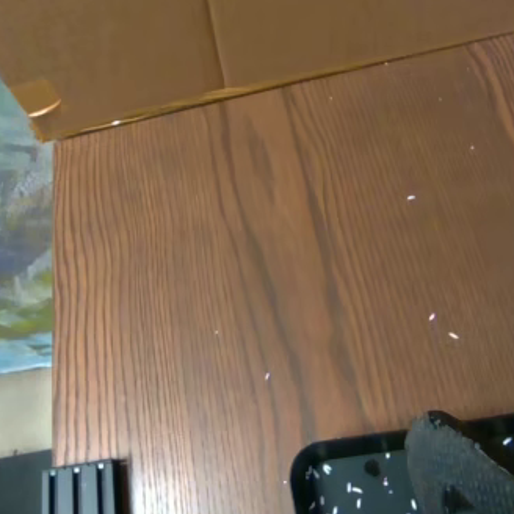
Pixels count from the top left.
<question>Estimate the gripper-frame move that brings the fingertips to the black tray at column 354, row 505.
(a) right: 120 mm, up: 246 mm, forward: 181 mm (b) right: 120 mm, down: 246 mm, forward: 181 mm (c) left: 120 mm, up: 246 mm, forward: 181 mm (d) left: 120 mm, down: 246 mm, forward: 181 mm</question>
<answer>(b)</answer>
